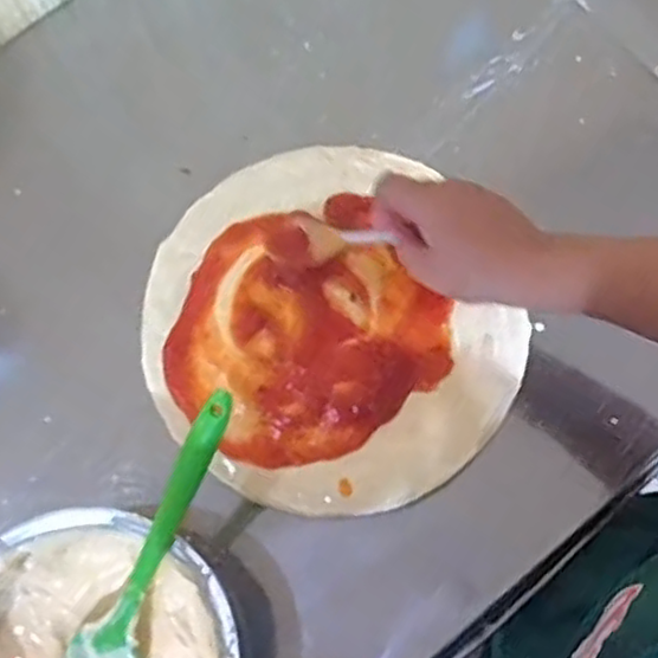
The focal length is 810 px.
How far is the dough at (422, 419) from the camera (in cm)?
60.8
